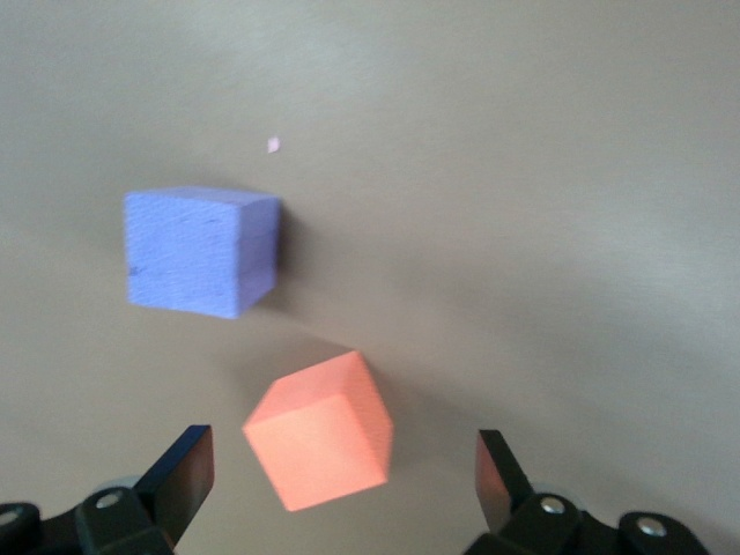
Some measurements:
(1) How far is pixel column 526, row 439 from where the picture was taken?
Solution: I'd say 29.7 cm.
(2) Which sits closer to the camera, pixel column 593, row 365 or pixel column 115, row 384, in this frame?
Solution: Pixel column 593, row 365 is closest.
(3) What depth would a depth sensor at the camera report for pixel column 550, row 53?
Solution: That's 24.1 cm.
